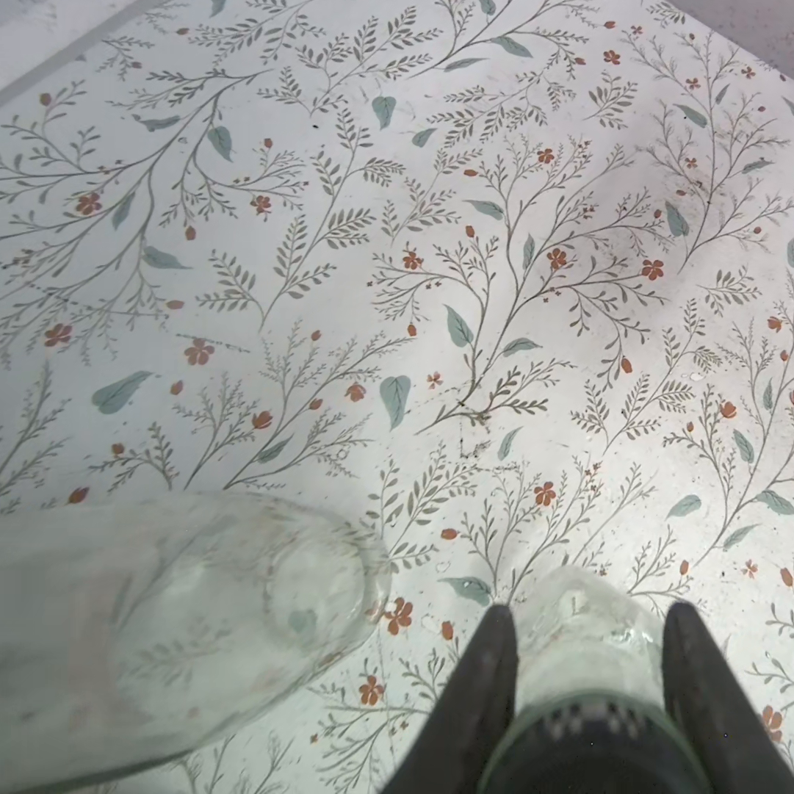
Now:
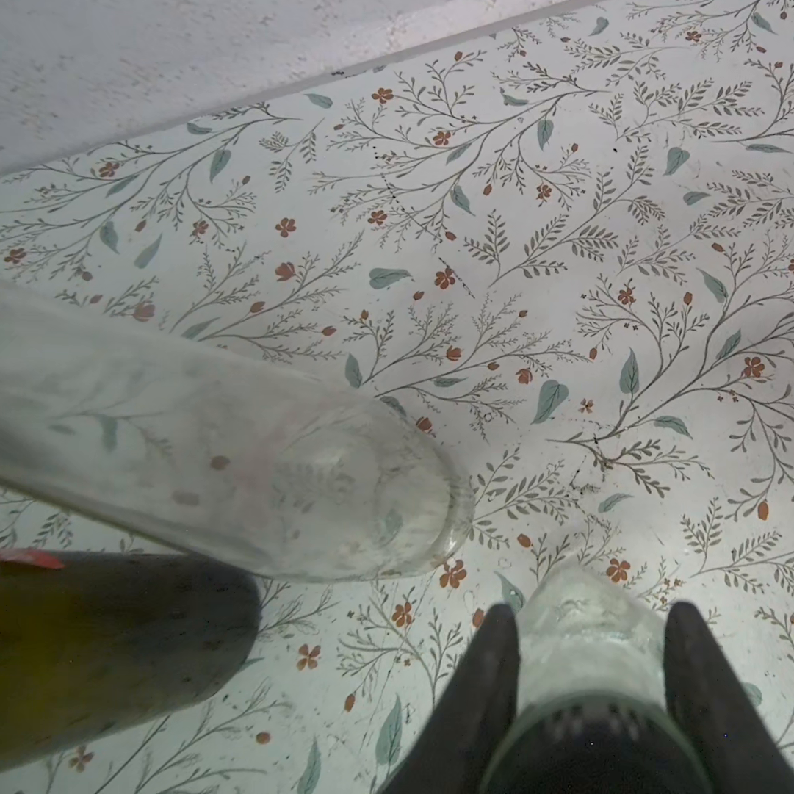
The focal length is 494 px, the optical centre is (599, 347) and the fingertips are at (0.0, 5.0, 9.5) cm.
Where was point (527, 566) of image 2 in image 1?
[466, 552]
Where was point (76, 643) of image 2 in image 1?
out of view
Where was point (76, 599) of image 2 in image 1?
out of view
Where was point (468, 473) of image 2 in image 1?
[355, 516]
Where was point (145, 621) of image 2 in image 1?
out of view
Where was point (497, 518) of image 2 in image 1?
[411, 534]
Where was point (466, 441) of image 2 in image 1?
[332, 492]
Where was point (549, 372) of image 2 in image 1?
[378, 373]
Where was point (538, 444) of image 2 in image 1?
[409, 443]
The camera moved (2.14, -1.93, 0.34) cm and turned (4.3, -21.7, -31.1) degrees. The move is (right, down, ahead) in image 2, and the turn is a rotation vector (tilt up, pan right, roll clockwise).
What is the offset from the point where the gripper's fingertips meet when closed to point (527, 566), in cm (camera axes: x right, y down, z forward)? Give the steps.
In image 1: (466, 552)
Lens distortion: small, but non-square pixels can throw off triangulation
Depth by eye: about 31.3 cm
Right of the camera: about -4.5 cm
Down from the camera: about 13.0 cm
Offset = (right, down, depth) - fingertips = (-4.5, 13.0, 31.3) - (0.0, 5.0, 9.5) = (-4.5, 8.0, 21.8) cm
Is that point where the fingertips would close? no
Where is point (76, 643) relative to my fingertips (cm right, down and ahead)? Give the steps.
In image 1: out of view, so can't triangulate
Depth by eye: about 20.1 cm
Right of the camera: about -21.3 cm
Down from the camera: about 11.4 cm
Offset = (right, down, depth) - fingertips = (-21.3, 11.4, 20.1) - (0.0, 5.0, 9.5) = (-21.3, 6.4, 10.6) cm
Is that point where the fingertips would close? no
